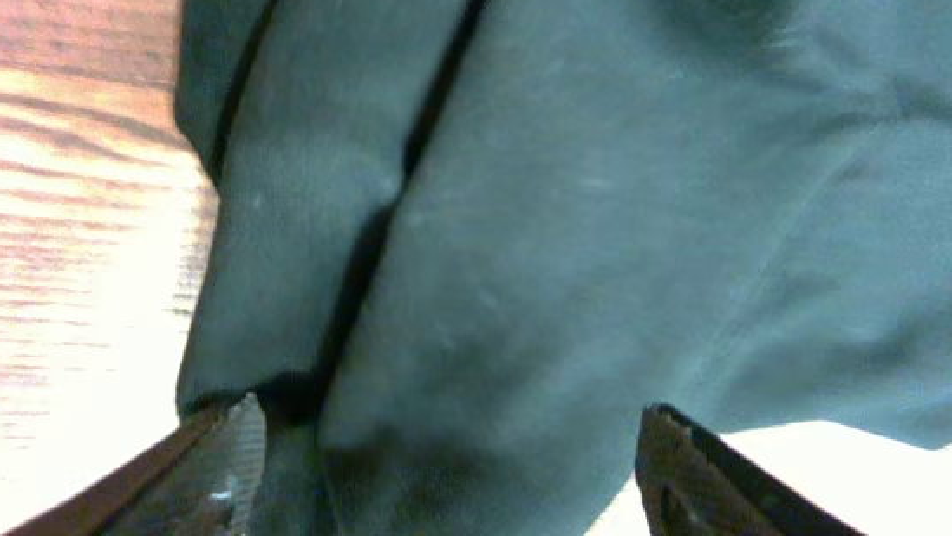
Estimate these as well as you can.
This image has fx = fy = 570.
How much farther forward along the gripper's axis is the black garment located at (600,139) than the fingertips?
Roughly 5.9 cm
Is the black garment on the gripper's right or left side?
Right
From the gripper's perspective, how far above or below its aim is the black garment?
Up by 3.1 cm
